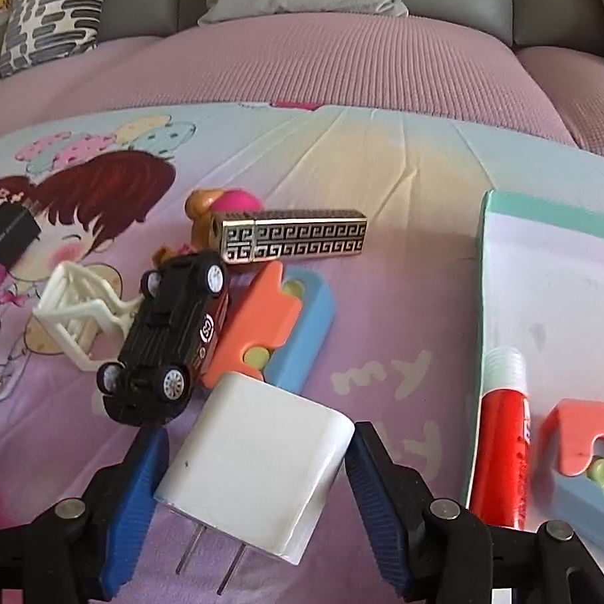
Before grasping, the arm should get the white plastic clip into the image centre. Should the camera yaw right or left? left
If the white charger plug tows the red tube behind it, which way is the pair heading in the image, left or right? left
If the camera pans left, will the overturned black toy car drift toward the middle of the frame? yes
If the overturned black toy car had been mistakenly moved to exactly where the red tube is, which way would it need to go back in the image, right or left? left
If depth keying removed only the more distant of the white charger plug and the white plastic clip, would the white plastic clip stay in the picture? no
Which way, right or left in the camera view, would the white plastic clip need to slide to close the horizontal gap with the white charger plug? right
